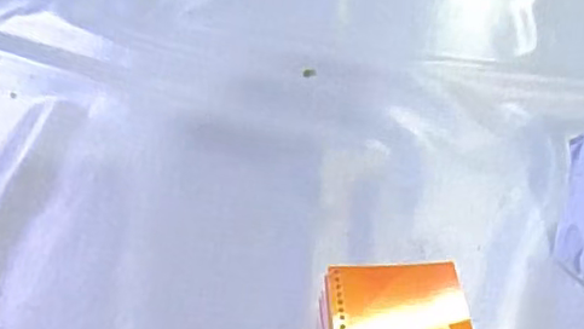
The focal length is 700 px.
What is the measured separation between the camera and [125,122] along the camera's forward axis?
0.653 m

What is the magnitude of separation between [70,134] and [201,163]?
115 millimetres

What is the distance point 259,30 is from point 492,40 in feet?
0.870

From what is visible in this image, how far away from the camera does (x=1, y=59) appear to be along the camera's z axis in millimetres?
731

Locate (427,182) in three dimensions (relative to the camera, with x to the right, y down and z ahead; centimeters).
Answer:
(11.5, 1.5, 58.9)

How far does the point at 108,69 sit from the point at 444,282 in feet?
1.436

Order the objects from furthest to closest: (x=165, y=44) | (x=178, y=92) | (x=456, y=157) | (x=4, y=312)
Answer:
(x=165, y=44) → (x=178, y=92) → (x=456, y=157) → (x=4, y=312)

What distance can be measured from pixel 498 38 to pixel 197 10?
0.345 metres

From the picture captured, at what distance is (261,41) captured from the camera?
2.572 feet

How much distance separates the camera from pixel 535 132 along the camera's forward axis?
2.140 feet

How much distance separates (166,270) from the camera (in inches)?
20.44

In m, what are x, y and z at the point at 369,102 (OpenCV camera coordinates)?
(0.076, -0.059, 0.683)

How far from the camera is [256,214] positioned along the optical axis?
56.6 centimetres

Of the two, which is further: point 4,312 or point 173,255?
point 173,255

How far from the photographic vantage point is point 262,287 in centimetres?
50.6

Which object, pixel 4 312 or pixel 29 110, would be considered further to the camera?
pixel 29 110

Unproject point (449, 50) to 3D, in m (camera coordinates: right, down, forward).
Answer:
(0.176, -0.126, 0.787)

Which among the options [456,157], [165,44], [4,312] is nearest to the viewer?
[4,312]

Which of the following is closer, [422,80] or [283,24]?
[422,80]

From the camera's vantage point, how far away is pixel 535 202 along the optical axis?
1.858 feet

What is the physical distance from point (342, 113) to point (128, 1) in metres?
0.327

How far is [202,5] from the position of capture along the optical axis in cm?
85.0

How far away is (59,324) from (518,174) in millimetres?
381
